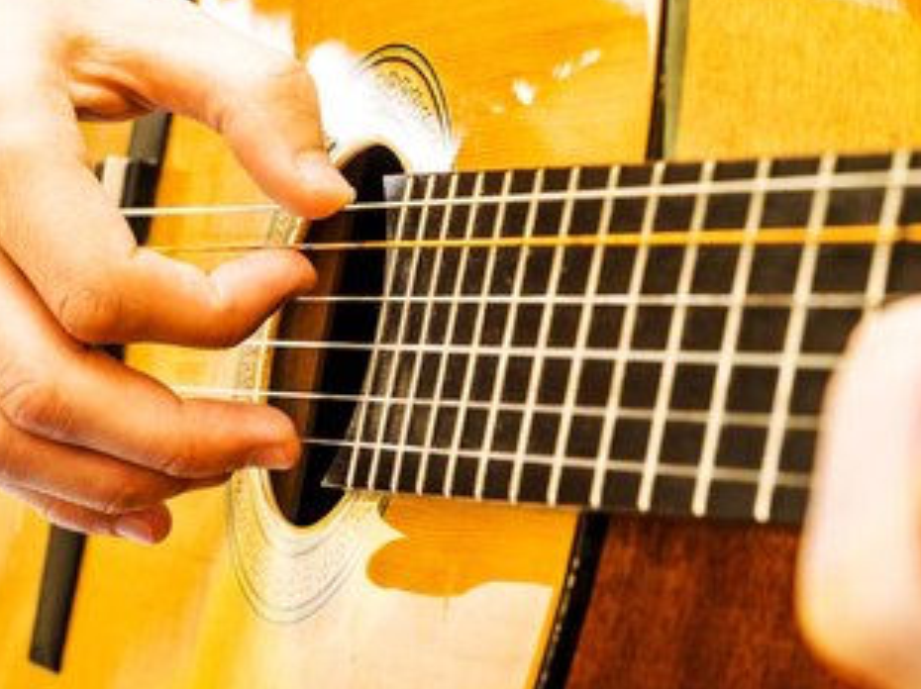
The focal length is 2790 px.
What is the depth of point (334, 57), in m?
0.576
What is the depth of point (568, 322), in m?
0.464
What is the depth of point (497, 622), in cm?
47.9
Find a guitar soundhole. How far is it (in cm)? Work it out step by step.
Pixel: (331, 340)
Edges: (298, 524), (369, 149)
Span in the image = sqrt((369 - 298)^2 + (524 - 149)^2) = 382 px
Actual span: about 7.4 cm
Distance from the camera = focal length * actual span / span in the image = 2790 * 7.4 / 382 = 54.0 cm
